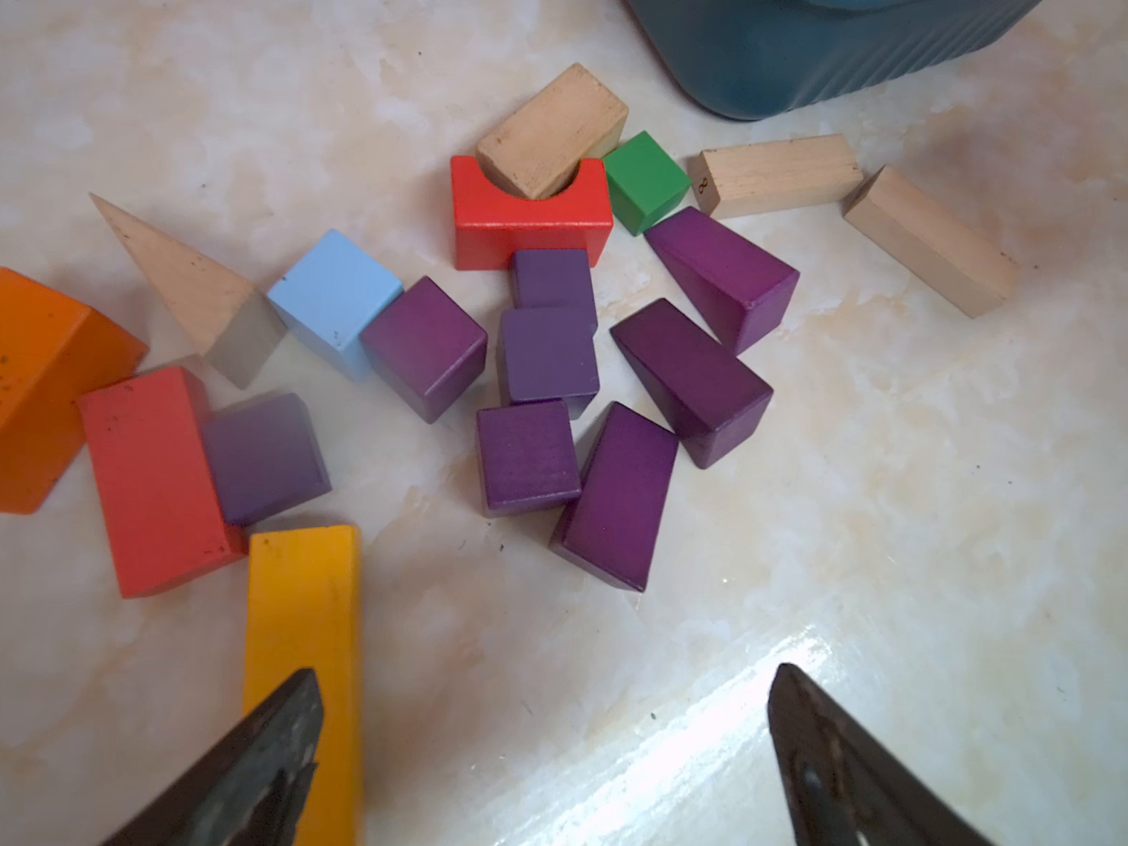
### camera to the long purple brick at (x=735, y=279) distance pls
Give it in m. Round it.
It's roughly 0.19 m from the lens.

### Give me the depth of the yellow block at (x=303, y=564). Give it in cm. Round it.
About 14 cm from the camera.

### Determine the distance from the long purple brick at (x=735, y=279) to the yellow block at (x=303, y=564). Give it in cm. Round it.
They're about 18 cm apart.

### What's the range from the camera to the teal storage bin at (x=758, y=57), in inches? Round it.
I'd estimate 8 in.

